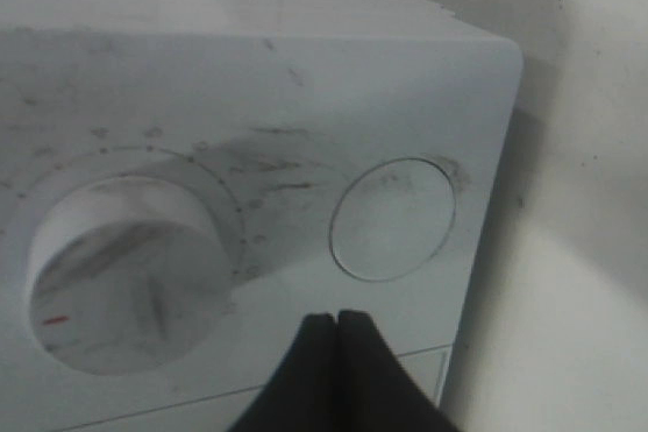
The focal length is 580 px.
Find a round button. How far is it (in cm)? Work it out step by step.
Pixel: (391, 219)
Edge pixels: (340, 264), (446, 176)
Apparent size = sqrt((446 - 340)**2 + (264 - 176)**2) = 138 px
Physical size ~ 3.5 cm
Depth = focal length * physical size / apparent size = 580 * 3.5 / 138 = 14.7 cm
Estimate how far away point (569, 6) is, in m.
0.149
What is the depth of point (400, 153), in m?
0.139
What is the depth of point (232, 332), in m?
0.143
